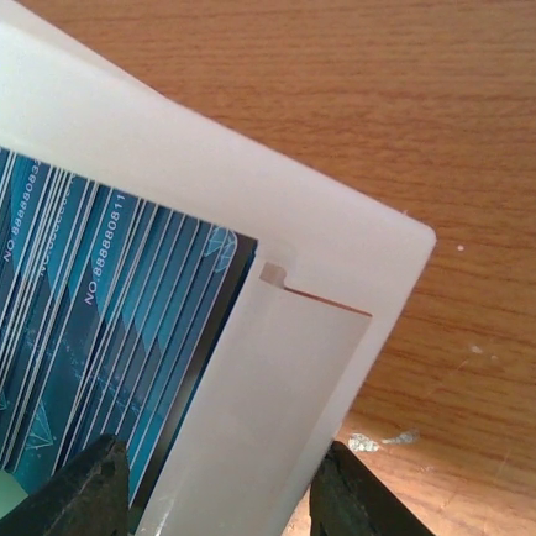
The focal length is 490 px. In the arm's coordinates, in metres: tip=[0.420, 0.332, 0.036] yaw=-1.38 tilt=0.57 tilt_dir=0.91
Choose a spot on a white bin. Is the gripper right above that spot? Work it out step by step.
White bin: at (280, 371)
Spot straight below the gripper: (225, 458)
Offset right in the picture ~ 0.013 m
Offset up in the picture ~ 0.021 m
Picture right, in the arm's axes = (cos(yaw), sin(yaw)) = (cos(-1.38), sin(-1.38)) = (0.190, -0.982)
Picture up, in the arm's axes = (-sin(yaw), cos(yaw)) = (0.982, 0.190)
Move = offset right * picture right + offset up * picture up = 0.013 * (0.190, -0.982) + 0.021 * (0.982, 0.190) = (0.023, -0.009) m
New position = tip + move = (0.420, 0.332) + (0.023, -0.009) = (0.443, 0.323) m
Length of the move = sqrt(0.023**2 + (-0.009)**2) = 0.025 m
Lined up (within 0.02 m)? 0.025 >= 0.02, so no
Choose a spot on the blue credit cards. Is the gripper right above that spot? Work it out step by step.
Blue credit cards: at (9, 309)
Spot straight below the gripper: (225, 458)
Offset right in the picture ~ -0.060 m
Offset up in the picture ~ 0.028 m
Picture right, in the arm's axes = (cos(yaw), sin(yaw)) = (cos(-1.38), sin(-1.38)) = (0.190, -0.982)
Picture up, in the arm's axes = (-sin(yaw), cos(yaw)) = (0.982, 0.190)
Move = offset right * picture right + offset up * picture up = -0.060 * (0.190, -0.982) + 0.028 * (0.982, 0.190) = (0.016, 0.064) m
New position = tip + move = (0.420, 0.332) + (0.016, 0.064) = (0.436, 0.396) m
Length of the move = sqrt(0.016**2 + 0.064**2) = 0.066 m
Lined up (within 0.02 m)? 0.066 >= 0.02, so no
